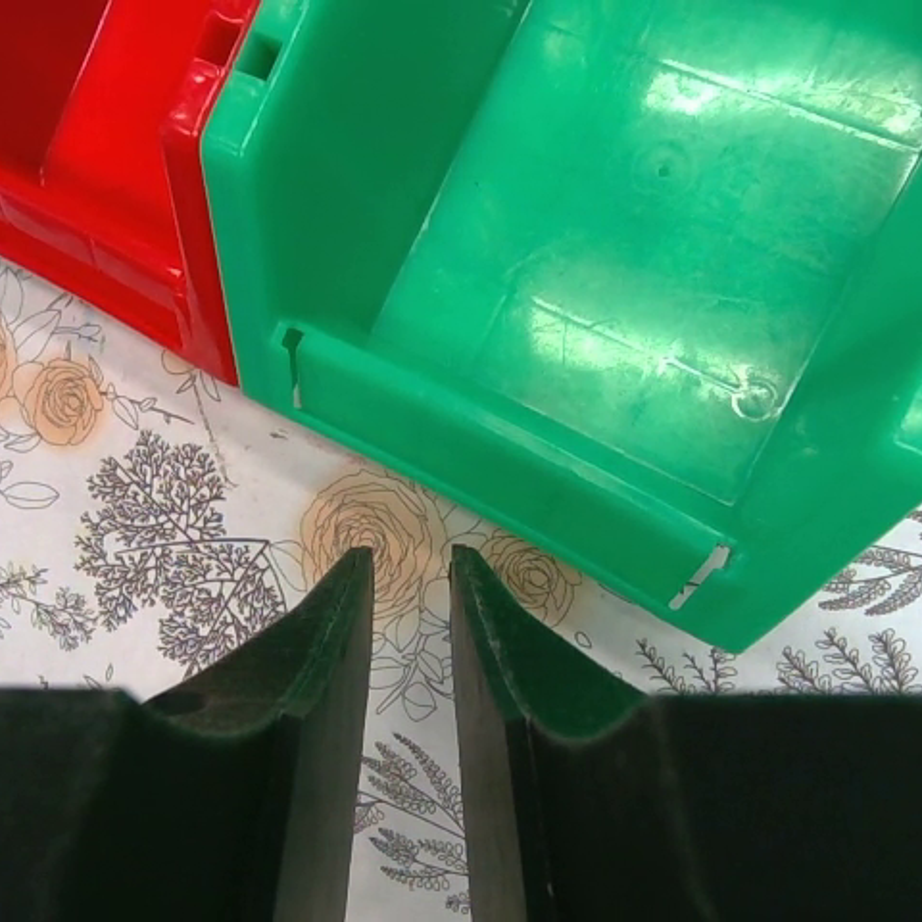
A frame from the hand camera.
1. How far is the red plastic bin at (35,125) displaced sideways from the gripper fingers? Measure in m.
Left: 0.111 m.
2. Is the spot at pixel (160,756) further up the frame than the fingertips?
No.
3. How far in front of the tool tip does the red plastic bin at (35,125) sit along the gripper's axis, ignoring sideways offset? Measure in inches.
5.3 in.
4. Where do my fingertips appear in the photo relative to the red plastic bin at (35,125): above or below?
Below.
